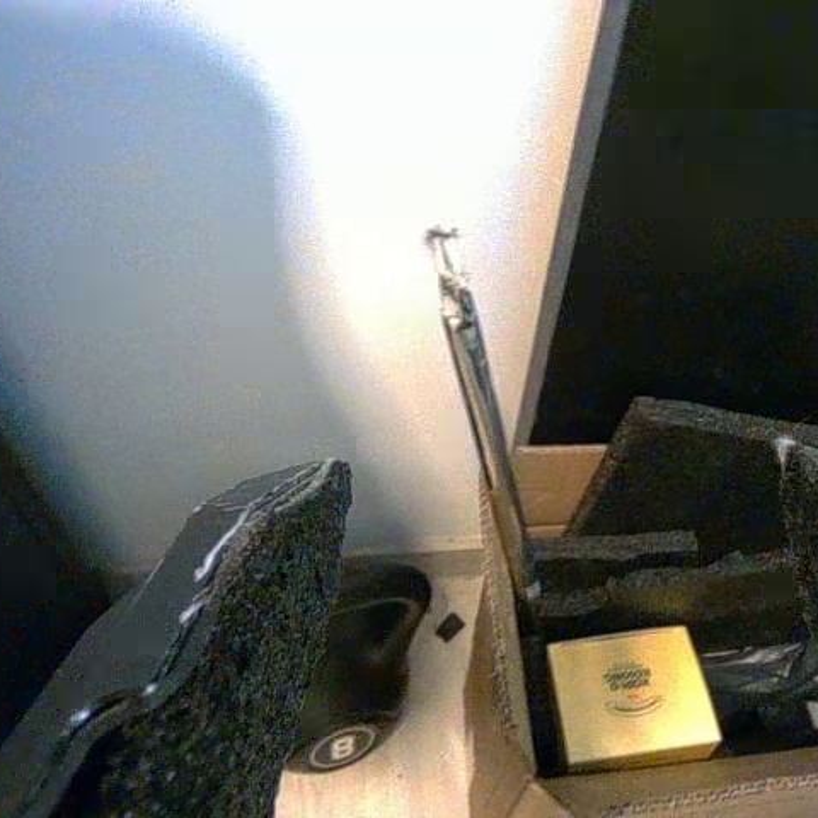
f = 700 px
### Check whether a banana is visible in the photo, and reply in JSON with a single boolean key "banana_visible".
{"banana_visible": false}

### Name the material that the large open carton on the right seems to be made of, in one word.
Cardboard

### From this photo, how wide is the small gold box at x=633, y=696? (Unit: millimetres) No need to be exact. Answer in JSON.
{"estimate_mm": 95}

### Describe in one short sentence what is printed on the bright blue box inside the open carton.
The box with printing on it inside the open carton is gold, not bright blue.

